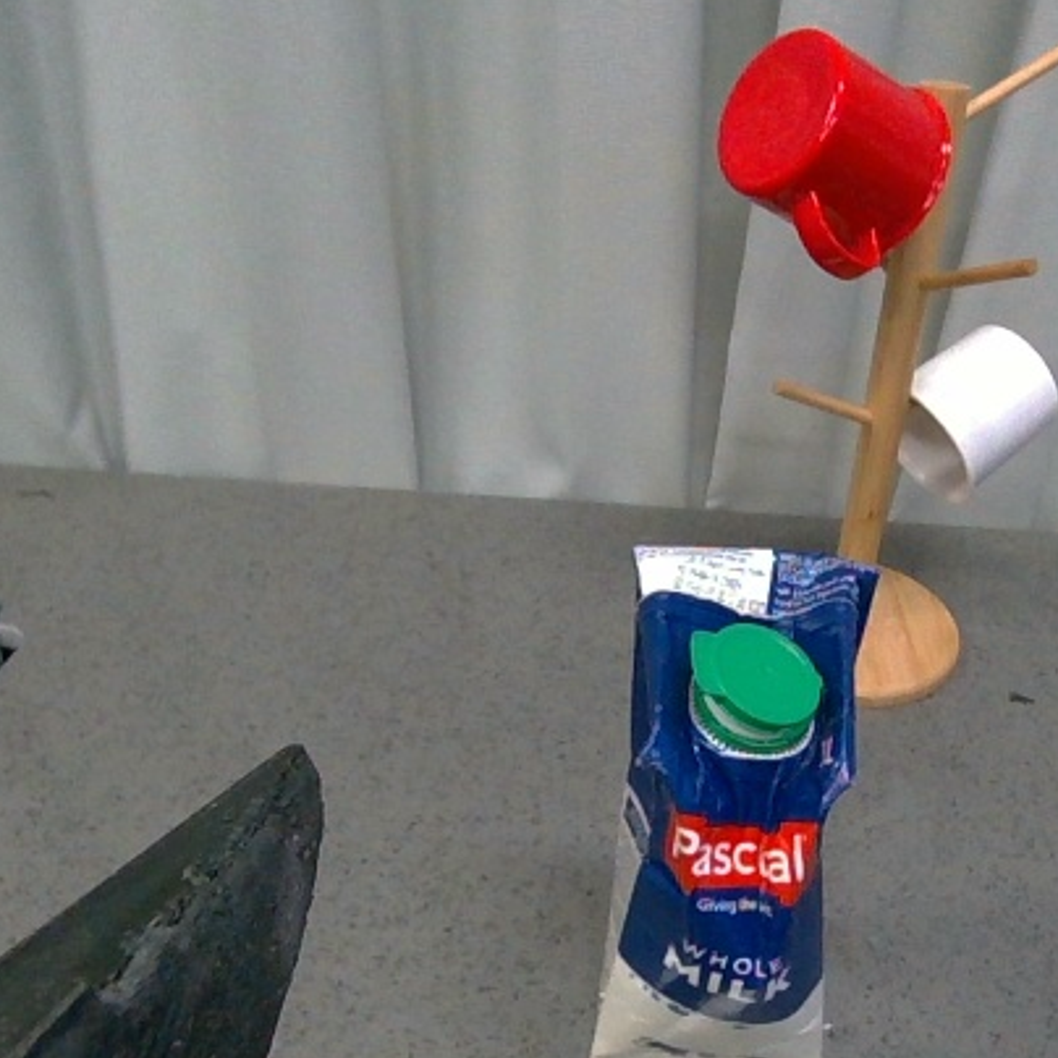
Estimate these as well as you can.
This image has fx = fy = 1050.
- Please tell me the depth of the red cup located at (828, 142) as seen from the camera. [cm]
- 38.8 cm
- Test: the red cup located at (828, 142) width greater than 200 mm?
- nope
